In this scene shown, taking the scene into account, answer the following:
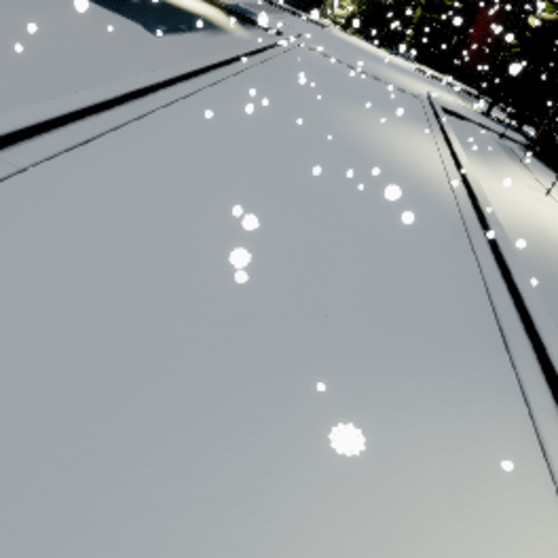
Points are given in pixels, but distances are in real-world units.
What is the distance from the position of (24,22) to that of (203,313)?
1073cm

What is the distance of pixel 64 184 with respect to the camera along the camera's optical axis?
817 cm

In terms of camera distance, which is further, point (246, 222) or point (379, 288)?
point (379, 288)

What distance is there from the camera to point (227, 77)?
753 inches

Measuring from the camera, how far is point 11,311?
535 cm

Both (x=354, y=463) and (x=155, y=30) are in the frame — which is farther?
(x=155, y=30)

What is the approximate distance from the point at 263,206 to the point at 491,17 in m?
55.2

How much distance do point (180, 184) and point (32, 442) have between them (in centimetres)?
628

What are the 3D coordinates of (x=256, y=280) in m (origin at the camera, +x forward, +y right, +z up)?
(8.07, -0.29, -0.05)

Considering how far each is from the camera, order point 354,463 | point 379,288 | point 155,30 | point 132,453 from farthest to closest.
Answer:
point 155,30 > point 379,288 > point 354,463 > point 132,453

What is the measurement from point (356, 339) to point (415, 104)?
27.4 m

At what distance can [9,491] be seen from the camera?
3.71 m

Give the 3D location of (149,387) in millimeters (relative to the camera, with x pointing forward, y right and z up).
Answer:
(5245, -1045, -875)

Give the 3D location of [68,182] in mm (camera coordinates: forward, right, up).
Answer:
(8278, -2585, 1137)

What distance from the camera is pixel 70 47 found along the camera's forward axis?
592 inches

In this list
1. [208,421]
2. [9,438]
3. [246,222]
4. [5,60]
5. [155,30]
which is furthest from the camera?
[155,30]

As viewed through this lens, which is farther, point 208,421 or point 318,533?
point 208,421

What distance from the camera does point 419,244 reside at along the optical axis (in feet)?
41.1

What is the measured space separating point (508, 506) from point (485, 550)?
0.86 m

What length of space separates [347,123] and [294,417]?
16.2m

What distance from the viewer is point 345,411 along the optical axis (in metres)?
6.25

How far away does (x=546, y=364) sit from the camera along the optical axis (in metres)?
9.17

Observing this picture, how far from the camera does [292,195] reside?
1189 cm
